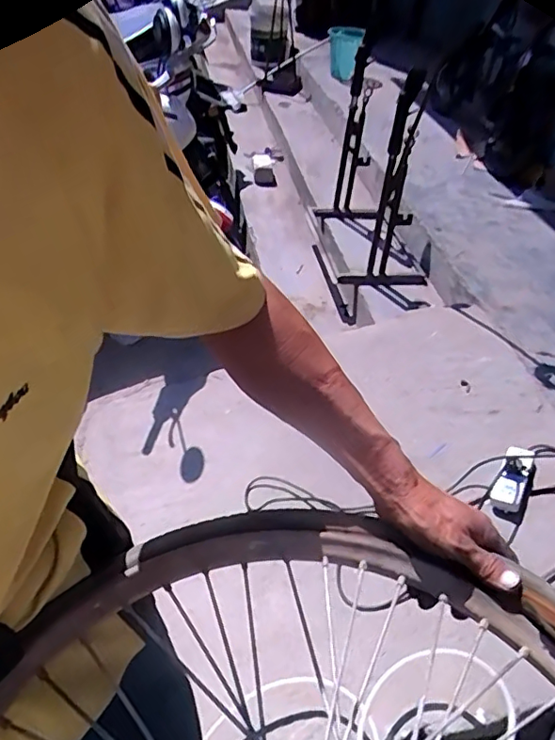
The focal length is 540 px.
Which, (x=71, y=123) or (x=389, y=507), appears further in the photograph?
(x=389, y=507)

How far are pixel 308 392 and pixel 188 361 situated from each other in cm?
126.9

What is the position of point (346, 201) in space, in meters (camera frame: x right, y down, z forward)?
(0.259, -0.630, 2.035)

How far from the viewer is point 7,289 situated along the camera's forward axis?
0.246 meters

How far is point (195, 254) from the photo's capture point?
0.382m

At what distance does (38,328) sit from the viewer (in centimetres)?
27.2

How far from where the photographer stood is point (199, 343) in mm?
1710

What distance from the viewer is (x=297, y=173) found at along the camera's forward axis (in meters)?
2.365

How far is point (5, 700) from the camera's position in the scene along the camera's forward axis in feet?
1.243

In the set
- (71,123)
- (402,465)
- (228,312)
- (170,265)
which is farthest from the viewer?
(402,465)

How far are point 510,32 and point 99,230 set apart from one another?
2.255m

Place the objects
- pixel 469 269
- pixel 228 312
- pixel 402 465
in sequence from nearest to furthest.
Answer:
pixel 228 312 → pixel 402 465 → pixel 469 269

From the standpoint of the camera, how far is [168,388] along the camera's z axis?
172.2 centimetres

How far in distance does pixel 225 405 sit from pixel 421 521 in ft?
3.637

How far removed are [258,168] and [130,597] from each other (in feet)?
7.505

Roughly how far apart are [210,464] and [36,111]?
1.291 m

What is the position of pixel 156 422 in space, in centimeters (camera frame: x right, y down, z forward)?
(-35.4, 15.3, 158.8)

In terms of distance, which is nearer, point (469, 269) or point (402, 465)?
point (402, 465)

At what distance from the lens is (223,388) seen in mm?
1591

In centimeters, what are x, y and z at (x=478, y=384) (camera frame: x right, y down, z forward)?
(51.7, 3.8, 139.7)

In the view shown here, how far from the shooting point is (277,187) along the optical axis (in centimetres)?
241.8

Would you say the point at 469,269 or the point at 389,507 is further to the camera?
the point at 469,269

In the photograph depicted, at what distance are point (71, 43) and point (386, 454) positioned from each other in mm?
391
